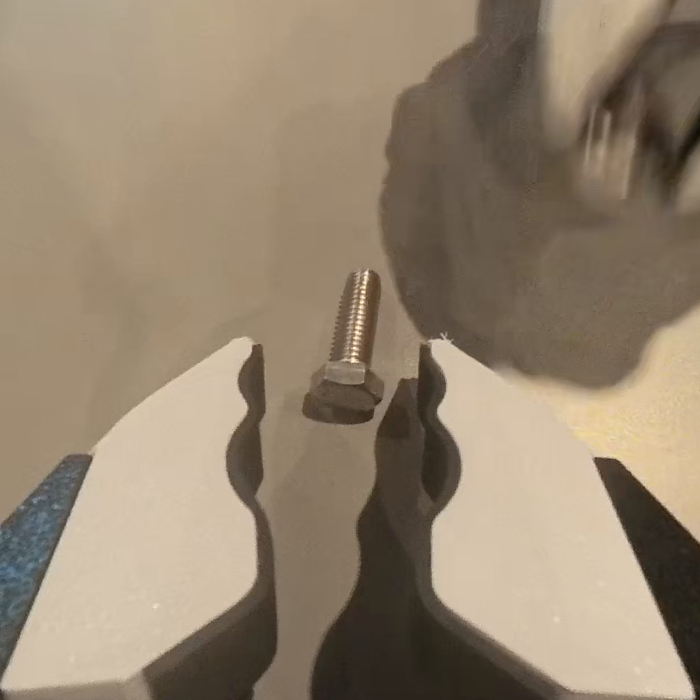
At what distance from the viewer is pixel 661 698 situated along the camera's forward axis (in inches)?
2.36

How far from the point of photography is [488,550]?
0.08m

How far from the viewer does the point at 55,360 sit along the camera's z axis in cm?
16.3

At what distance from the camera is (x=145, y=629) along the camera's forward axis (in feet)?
0.21

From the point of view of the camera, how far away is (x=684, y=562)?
7.5cm

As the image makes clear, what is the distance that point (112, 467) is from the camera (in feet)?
0.29

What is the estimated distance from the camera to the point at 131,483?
86mm

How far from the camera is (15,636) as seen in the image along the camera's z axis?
0.211 ft
